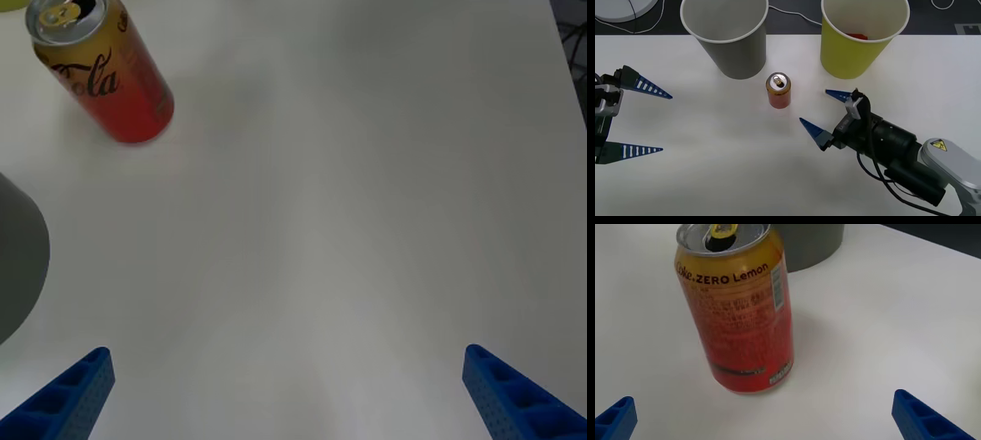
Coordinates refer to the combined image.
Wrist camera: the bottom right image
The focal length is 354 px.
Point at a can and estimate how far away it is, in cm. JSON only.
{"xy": [736, 299], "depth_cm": 19.5}
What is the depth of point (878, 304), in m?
0.322
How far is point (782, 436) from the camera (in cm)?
23.9
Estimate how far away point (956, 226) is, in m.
1.618
